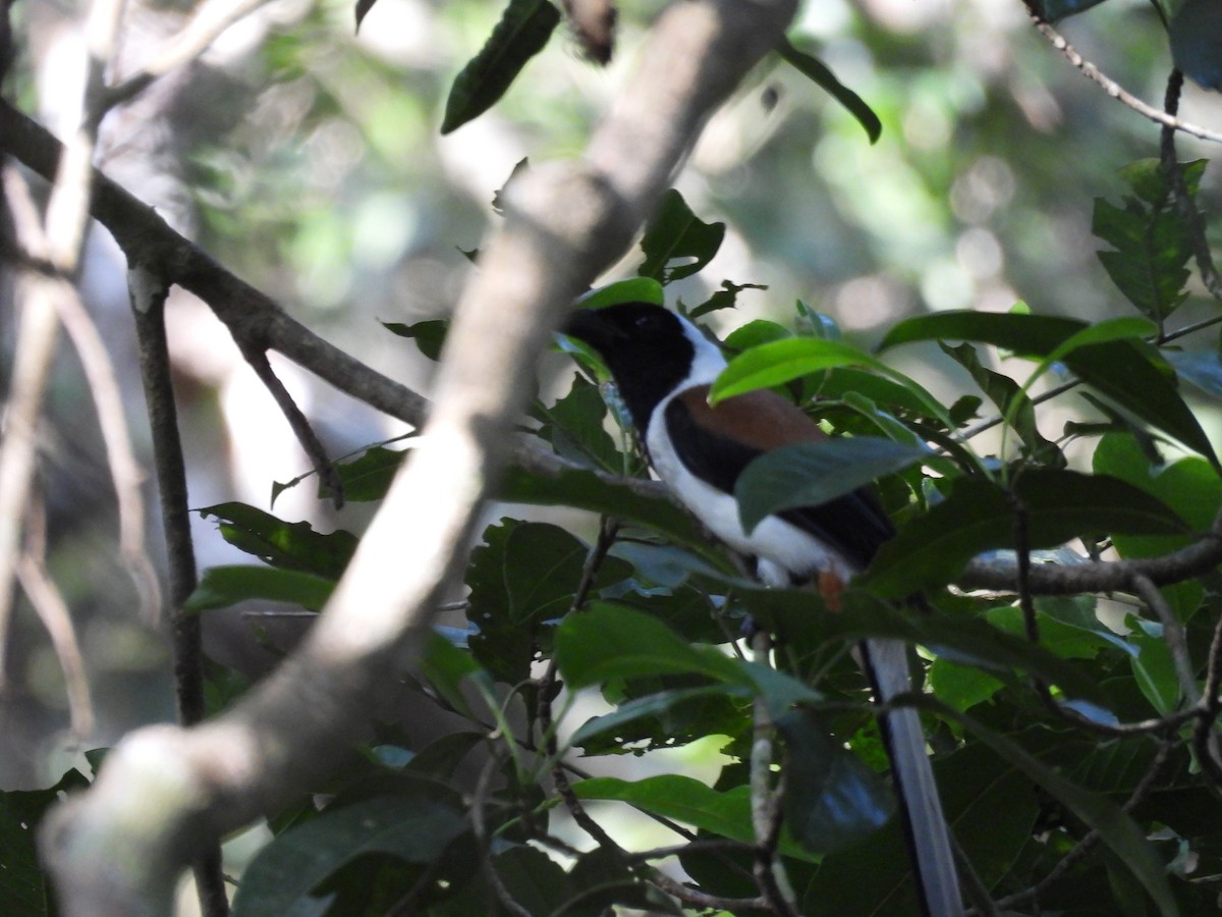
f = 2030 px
i wonder if the thin twig at pixel (115, 448) is wider than 2 centimetres
(Y/N)
N
What's the end-to-end length of the glossy green leaf at pixel (911, 630) (centimeters)?
Estimated 12.0 centimetres.
What depth does the camera see the glossy green leaf at pixel (911, 630) at (centimeters)?
Its depth is about 65.6 centimetres.
the depth at the thin twig at pixel (115, 448) (centimeters)?
76.4 centimetres or so.
